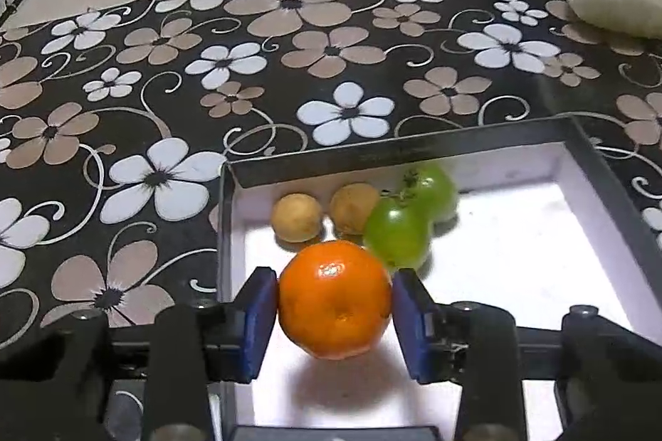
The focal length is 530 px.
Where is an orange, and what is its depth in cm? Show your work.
Position in the image: (334, 293)
Endpoints: (334, 240), (334, 359)
Span in the image = 359 - 240 = 119 px
Actual span ≈ 3.7 cm
Distance from the camera = focal length · actual span / span in the image = 530 · 3.7 / 119 = 16.5 cm
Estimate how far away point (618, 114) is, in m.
0.318
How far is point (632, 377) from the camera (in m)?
0.075
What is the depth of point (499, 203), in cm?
26.1
